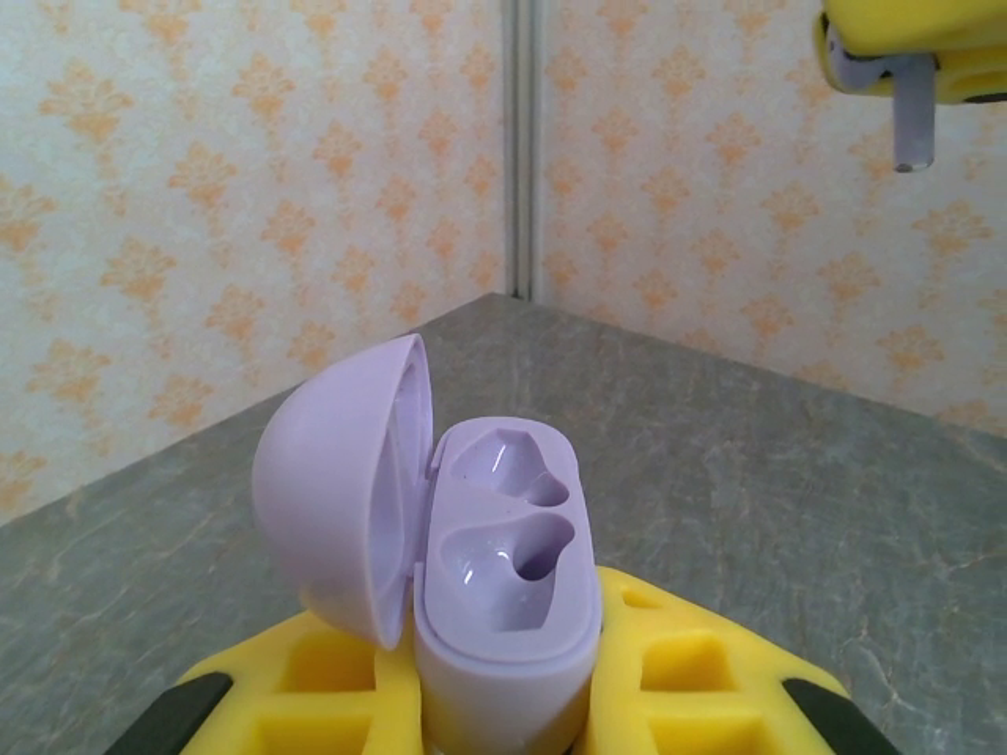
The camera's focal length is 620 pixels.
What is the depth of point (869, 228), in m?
0.604
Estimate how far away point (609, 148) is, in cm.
74.3
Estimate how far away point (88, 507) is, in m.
0.488
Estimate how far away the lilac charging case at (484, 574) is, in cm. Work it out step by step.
Actual size ≈ 4.5 cm
Opposite edges: (307, 382), (587, 686)
Size in the image = √((587 - 307)² + (686 - 382)²) = 413 px
Depth = focal length × actual size / size in the image = 620 × 4.5 / 413 = 6.8 cm
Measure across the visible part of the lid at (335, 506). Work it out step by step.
Actual size ≈ 3.1 cm
Opposite edges: (319, 615), (359, 355)
Size in the image = √((359 - 319)² + (615 - 355)²) = 263 px
